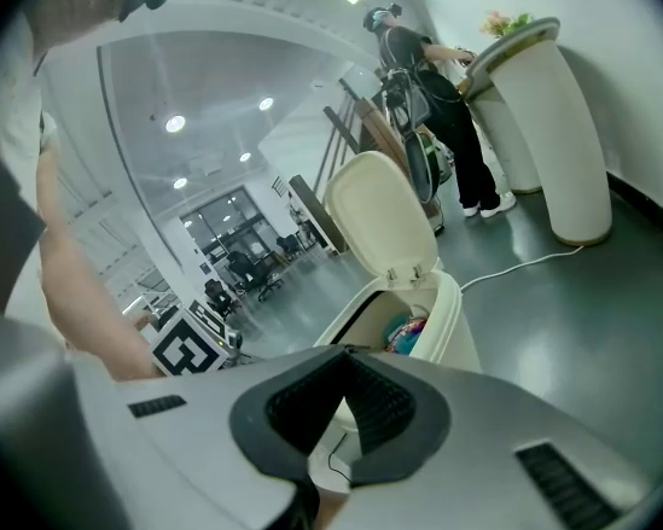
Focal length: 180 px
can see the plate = no
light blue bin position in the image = no light blue bin in view
